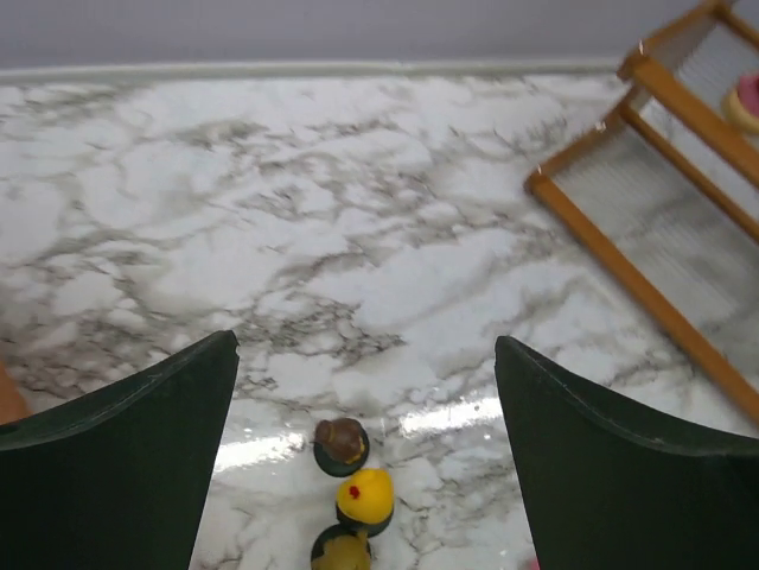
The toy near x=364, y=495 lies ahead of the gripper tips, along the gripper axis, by 0.6 inches.
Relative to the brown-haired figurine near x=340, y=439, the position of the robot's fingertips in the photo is higher.
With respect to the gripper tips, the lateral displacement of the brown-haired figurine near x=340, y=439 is 1.0 inches to the left.
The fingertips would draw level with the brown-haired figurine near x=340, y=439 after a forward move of 2.1 inches.
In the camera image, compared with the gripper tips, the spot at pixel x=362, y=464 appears lower.
